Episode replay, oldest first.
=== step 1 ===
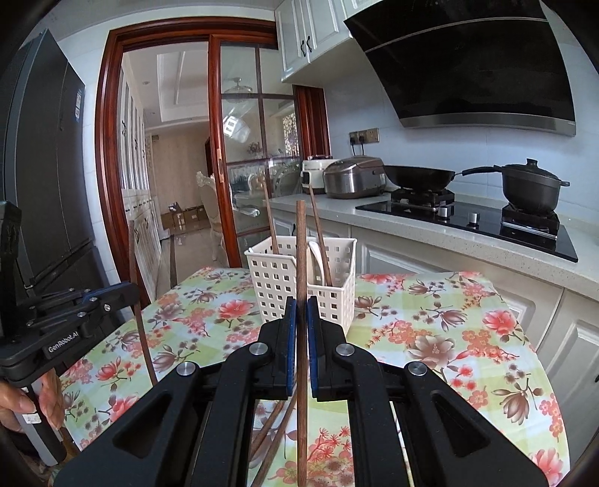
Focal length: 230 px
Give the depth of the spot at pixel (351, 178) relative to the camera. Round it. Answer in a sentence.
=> The spot at pixel (351, 178) lies at roughly 100 centimetres from the camera.
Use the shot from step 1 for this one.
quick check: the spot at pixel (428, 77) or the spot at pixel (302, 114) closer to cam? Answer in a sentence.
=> Of the spot at pixel (302, 114) and the spot at pixel (428, 77), the one nearer the lens is the spot at pixel (428, 77).
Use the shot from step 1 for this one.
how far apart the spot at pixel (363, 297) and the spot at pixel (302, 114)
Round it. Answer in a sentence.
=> In the real scene, the spot at pixel (363, 297) and the spot at pixel (302, 114) are separated by 143 centimetres, point to point.
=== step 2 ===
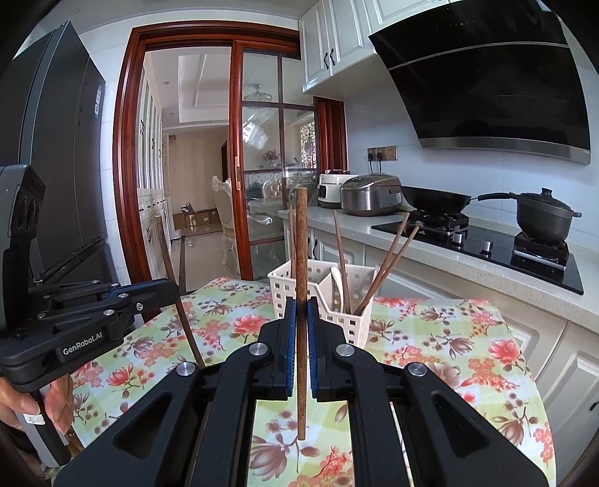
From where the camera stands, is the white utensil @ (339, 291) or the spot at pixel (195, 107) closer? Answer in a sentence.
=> Out of the white utensil @ (339, 291) and the spot at pixel (195, 107), closest to the camera is the white utensil @ (339, 291).
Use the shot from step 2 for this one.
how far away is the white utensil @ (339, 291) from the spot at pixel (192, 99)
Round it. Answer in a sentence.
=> In the real scene, the spot at pixel (192, 99) and the white utensil @ (339, 291) are separated by 419 centimetres, point to point.
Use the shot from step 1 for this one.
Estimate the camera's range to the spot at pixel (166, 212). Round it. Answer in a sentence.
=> Along the camera's viewing axis, the spot at pixel (166, 212) is 401 centimetres out.
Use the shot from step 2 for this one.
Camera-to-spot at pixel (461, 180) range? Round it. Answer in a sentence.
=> Measured from the camera, the spot at pixel (461, 180) is 86 centimetres away.
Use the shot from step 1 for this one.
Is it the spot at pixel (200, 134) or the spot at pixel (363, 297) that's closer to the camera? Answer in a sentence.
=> Between the spot at pixel (363, 297) and the spot at pixel (200, 134), the nearer to the camera turns out to be the spot at pixel (363, 297).
